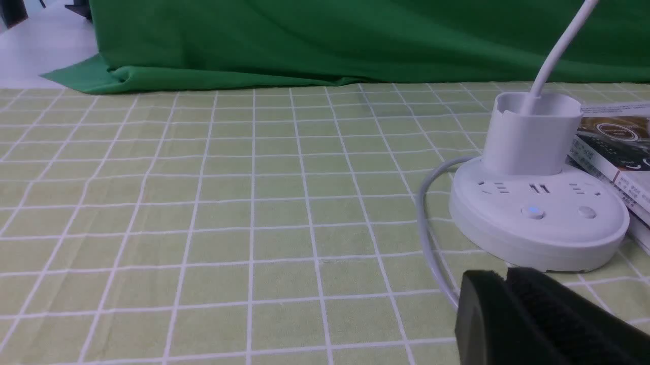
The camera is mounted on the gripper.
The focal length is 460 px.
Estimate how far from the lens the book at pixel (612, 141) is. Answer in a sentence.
In this image, the depth of the book at pixel (612, 141) is roughly 43.9 centimeters.
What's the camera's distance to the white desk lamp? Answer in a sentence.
In this image, the depth of the white desk lamp is roughly 35.7 centimeters.
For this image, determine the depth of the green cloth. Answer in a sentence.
The z-distance from the camera to the green cloth is 61.6 centimeters.
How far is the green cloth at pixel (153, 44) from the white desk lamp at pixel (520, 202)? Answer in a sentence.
A string stretched from the green cloth at pixel (153, 44) to the white desk lamp at pixel (520, 202) would measure 50.3 centimeters.
